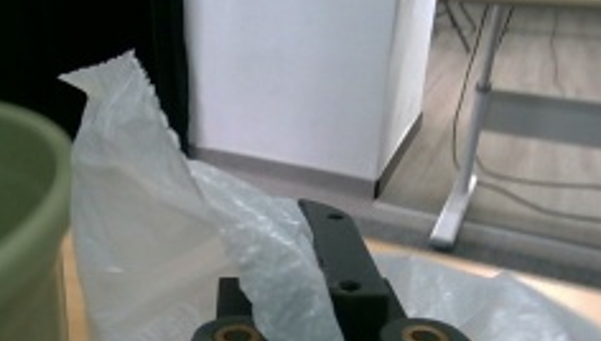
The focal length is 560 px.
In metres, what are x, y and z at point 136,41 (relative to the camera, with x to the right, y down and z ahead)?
(-0.455, -0.353, 1.521)

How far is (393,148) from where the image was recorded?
83.17 inches

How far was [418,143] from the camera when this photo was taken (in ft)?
7.90

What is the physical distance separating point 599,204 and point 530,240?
40.1cm

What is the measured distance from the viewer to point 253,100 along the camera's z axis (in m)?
1.98

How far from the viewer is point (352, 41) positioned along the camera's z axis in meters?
1.81

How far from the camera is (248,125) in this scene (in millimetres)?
2026

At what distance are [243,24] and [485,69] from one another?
78.2 cm

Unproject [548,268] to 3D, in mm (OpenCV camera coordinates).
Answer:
(699, 281, 1619)

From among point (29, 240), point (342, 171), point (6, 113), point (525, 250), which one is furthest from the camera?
point (342, 171)

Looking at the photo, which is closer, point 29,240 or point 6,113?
point 29,240

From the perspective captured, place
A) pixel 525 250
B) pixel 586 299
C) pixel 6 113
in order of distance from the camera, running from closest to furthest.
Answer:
pixel 6 113 < pixel 586 299 < pixel 525 250

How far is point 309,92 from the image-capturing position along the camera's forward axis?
6.261 feet

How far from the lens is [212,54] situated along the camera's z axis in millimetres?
1963

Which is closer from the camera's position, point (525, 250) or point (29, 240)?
point (29, 240)

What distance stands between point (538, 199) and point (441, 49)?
2.16 meters

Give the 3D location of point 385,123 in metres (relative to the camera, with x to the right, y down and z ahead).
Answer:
(0.281, -0.155, 1.921)

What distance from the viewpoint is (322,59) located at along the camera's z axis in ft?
6.08

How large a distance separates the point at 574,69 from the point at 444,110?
1187mm

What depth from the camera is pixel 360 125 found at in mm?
1906

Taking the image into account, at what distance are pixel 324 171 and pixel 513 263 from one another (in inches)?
27.28

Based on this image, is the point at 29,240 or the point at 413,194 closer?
the point at 29,240

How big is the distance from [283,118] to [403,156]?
1.922 feet
